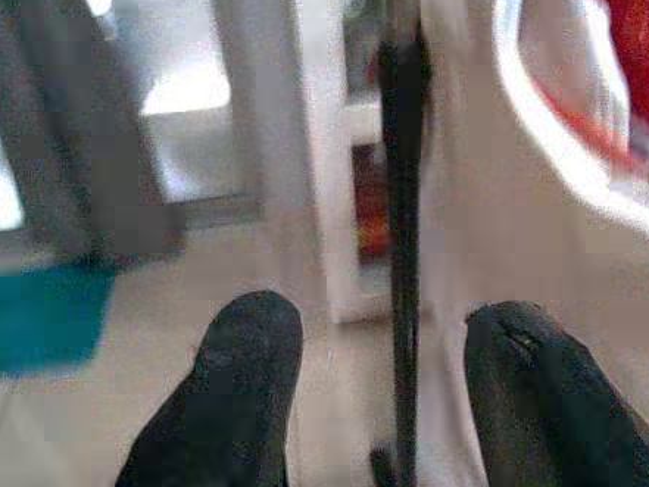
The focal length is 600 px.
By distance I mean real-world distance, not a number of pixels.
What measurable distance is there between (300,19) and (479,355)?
2.469ft

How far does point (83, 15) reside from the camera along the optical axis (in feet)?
3.49

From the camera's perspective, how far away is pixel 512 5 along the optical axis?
25.3cm

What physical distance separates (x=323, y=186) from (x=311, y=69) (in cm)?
17.3

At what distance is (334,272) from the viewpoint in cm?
101.2

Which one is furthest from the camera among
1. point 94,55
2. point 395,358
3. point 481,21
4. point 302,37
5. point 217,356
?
point 94,55

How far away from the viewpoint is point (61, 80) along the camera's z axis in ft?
3.22

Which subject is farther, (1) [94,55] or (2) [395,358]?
(1) [94,55]

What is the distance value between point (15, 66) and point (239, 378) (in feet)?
3.39

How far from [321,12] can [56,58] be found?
44.8 cm

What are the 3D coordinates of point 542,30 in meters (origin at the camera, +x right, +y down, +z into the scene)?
(0.099, -0.097, 0.277)

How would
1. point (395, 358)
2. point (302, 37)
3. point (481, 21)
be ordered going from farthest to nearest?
point (302, 37) > point (395, 358) > point (481, 21)

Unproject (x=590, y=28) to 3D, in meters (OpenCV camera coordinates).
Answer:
(0.117, -0.094, 0.267)

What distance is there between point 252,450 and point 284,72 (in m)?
0.88

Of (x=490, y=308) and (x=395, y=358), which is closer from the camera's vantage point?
(x=490, y=308)

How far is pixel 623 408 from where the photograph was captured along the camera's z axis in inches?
2.56

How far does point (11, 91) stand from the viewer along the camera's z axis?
966 millimetres

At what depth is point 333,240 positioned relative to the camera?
0.97 metres

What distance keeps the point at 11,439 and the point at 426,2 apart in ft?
3.31

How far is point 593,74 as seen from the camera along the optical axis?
0.27 m

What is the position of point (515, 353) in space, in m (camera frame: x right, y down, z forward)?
(0.026, 0.015, 0.082)

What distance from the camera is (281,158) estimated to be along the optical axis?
40.38 inches

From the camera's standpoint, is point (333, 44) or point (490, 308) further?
point (333, 44)
